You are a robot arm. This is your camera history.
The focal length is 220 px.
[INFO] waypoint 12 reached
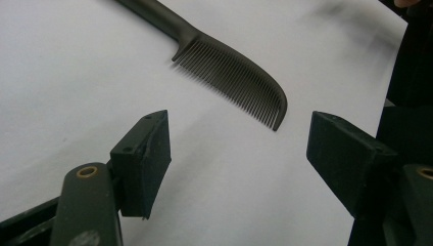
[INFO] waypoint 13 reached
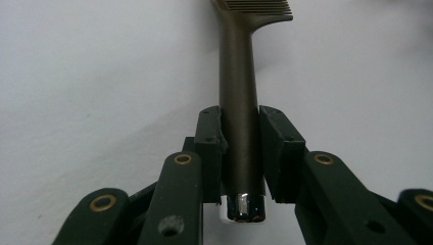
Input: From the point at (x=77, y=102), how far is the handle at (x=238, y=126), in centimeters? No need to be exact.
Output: About 10 centimetres.
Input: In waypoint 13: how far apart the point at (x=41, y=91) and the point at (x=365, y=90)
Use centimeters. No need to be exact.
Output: Around 23 centimetres, point to point.
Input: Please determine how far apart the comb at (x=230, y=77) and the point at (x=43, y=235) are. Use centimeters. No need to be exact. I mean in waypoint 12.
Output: 17 centimetres or so.
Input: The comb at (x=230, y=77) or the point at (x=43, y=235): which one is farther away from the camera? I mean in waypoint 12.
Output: The comb at (x=230, y=77) is the farther one.
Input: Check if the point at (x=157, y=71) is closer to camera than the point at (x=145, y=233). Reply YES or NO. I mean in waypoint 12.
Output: NO
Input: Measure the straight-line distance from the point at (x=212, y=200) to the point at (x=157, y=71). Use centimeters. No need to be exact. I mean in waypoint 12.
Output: They're about 11 centimetres apart.
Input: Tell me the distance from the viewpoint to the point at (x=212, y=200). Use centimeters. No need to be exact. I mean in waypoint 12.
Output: Around 14 centimetres.
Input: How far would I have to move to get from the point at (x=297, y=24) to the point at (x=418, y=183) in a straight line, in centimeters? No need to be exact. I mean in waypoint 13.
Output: I'd say 16 centimetres.
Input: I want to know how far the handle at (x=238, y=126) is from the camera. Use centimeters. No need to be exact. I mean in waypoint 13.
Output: Depth: 9 centimetres.
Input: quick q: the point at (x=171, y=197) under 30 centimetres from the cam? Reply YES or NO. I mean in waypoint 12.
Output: YES
